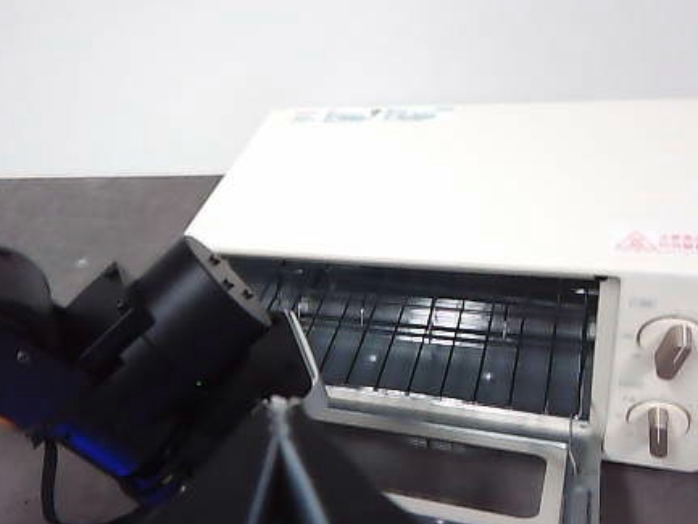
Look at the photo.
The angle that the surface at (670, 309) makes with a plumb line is 3 deg.
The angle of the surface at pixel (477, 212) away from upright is 89 deg.
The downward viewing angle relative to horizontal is 38 deg.
